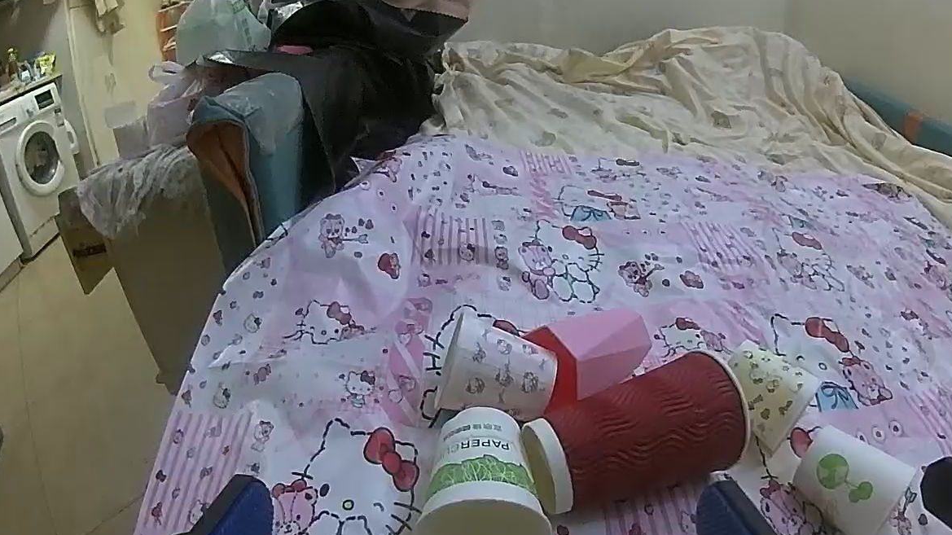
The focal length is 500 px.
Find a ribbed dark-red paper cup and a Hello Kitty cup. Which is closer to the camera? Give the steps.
Ribbed dark-red paper cup: at (676, 424), depth ≈ 27.2 cm
Hello Kitty cup: at (490, 369), depth ≈ 32.2 cm
Depths: 27.2 < 32.2
Closer to the camera: ribbed dark-red paper cup
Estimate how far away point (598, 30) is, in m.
1.383
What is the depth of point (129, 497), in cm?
84.1
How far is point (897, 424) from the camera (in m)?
0.333
